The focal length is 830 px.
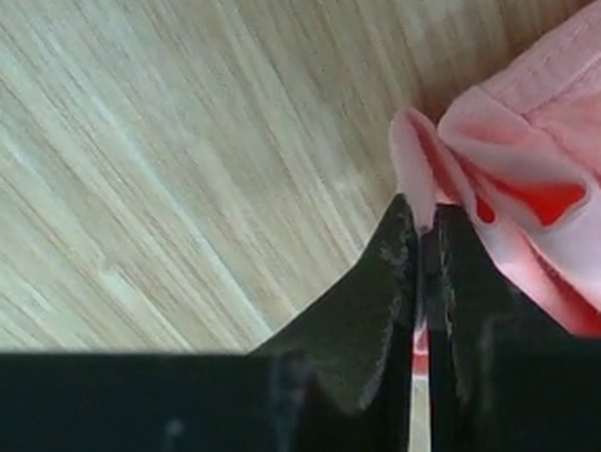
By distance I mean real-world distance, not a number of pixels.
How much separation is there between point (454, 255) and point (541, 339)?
81 mm

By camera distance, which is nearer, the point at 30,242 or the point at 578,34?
the point at 578,34

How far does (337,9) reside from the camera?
13.4 cm

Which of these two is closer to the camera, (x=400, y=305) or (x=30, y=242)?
(x=400, y=305)

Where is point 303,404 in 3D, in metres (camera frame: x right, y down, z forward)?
(0.000, 0.008, 0.039)

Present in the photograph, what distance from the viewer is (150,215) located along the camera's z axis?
0.164 meters

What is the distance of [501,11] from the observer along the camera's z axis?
0.138 meters

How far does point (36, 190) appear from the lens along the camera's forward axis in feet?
0.512

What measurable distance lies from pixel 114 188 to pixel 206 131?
0.82 inches

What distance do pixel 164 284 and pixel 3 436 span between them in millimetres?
144

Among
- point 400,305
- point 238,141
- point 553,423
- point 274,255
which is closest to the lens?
point 553,423

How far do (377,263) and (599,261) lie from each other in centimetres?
6.2

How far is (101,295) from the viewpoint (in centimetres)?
17.9

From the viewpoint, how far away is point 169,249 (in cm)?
17.1

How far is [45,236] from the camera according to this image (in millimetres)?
165

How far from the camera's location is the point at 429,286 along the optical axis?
0.362ft

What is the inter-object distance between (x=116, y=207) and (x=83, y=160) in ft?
0.041

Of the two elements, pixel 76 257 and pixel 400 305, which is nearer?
pixel 400 305

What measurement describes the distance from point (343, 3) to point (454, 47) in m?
0.022

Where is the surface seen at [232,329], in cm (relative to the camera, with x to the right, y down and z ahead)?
(-1.4, 2.2, 19.2)

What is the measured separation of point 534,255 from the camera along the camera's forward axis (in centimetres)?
15.7

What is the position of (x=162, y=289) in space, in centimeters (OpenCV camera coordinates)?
(-2.7, 1.2, 17.9)

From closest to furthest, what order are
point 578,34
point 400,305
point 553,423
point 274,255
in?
point 553,423 → point 400,305 → point 578,34 → point 274,255
